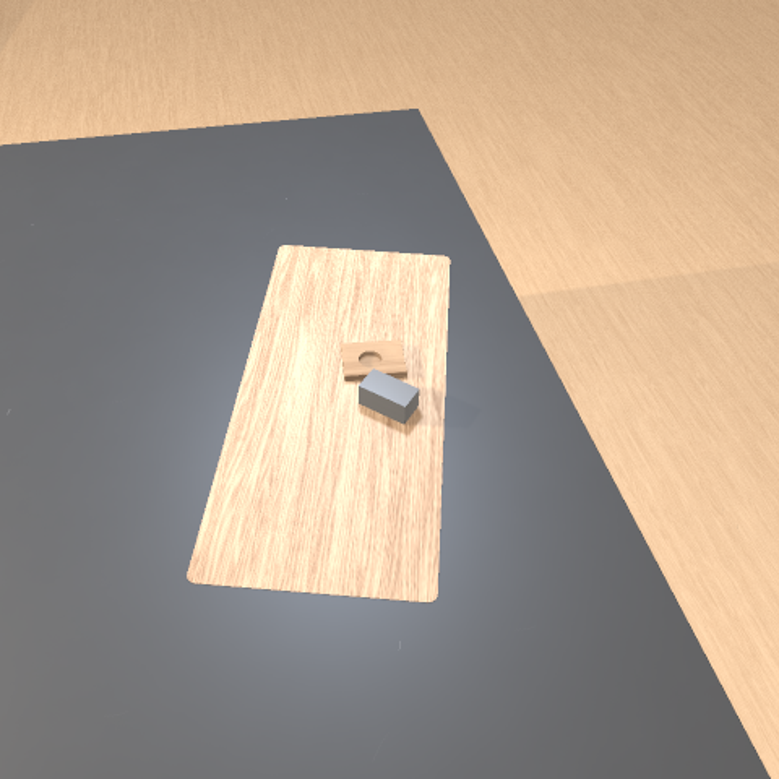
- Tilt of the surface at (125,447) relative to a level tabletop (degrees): 0
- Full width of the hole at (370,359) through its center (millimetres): 28
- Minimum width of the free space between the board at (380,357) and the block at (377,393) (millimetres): 11
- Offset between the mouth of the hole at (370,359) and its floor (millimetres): 7
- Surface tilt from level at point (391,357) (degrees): 0
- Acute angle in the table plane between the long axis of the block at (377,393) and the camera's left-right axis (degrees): 31
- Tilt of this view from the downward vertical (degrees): 44
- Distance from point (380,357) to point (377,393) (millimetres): 86
